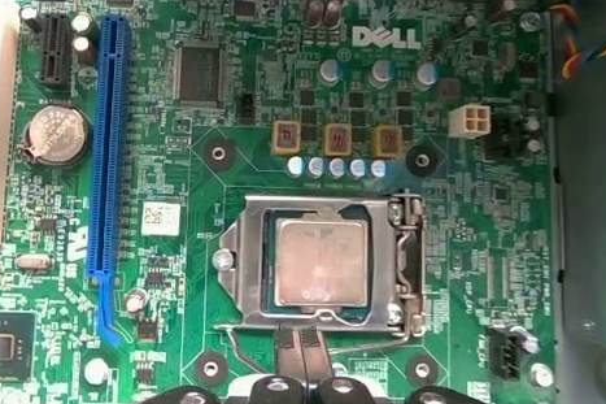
the cpu broader than 6.6 cm
Answer in JSON. Answer: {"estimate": false}
Along the viewing direction, how far away is the motherboard (centimetres)? Answer in JSON. Answer: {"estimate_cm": 19.2}
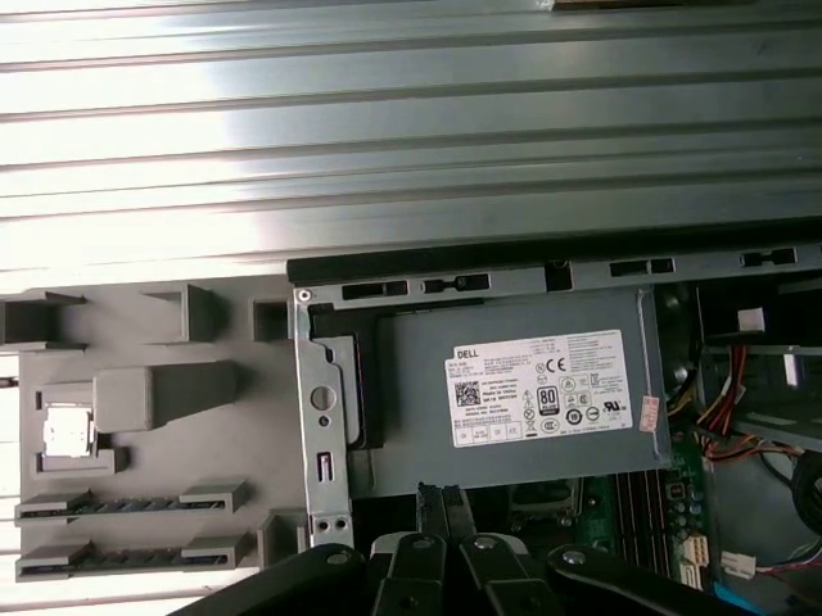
the box broader than 10 cm
Answer in JSON. Answer: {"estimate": false}
Along the viewing direction, how far away is the tray (centimetres)? Answer in JSON. Answer: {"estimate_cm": 24.4}
